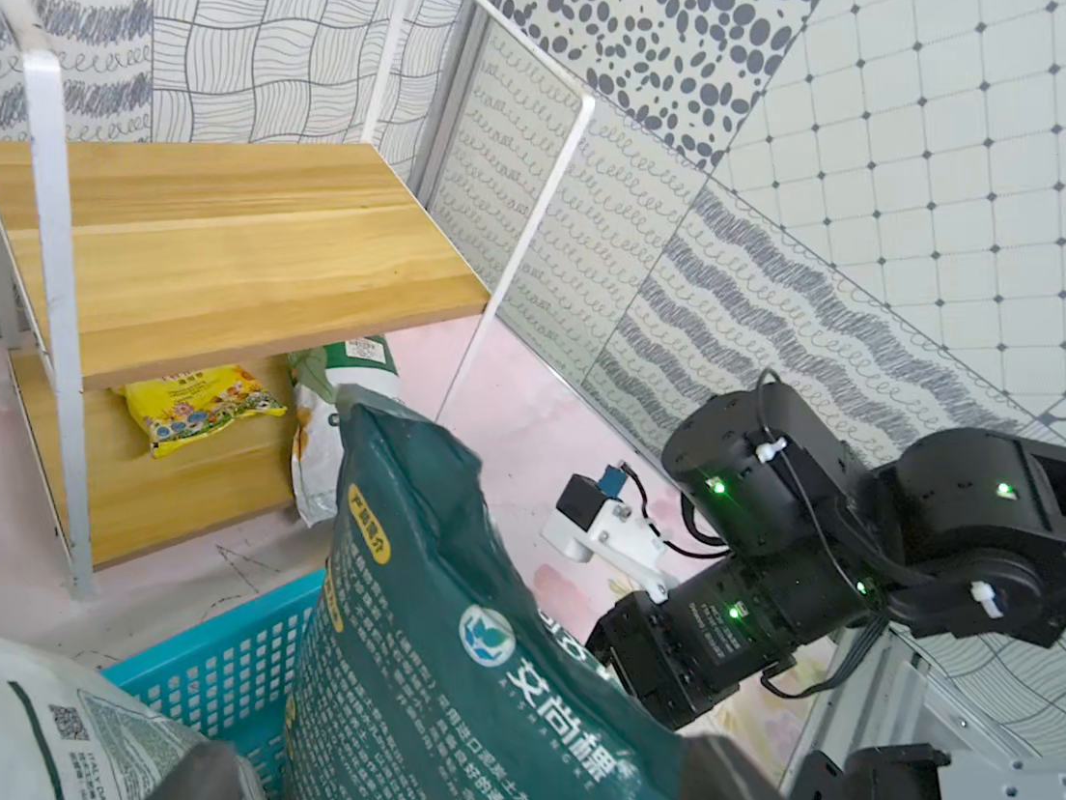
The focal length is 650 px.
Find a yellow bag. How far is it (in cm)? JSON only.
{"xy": [191, 405], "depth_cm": 50.9}
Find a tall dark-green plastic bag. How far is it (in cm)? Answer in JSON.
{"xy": [481, 775], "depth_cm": 18.5}
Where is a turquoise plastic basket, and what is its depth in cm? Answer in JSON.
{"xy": [210, 678], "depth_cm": 37.5}
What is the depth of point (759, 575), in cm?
34.2
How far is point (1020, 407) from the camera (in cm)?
56.7
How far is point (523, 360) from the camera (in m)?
0.791
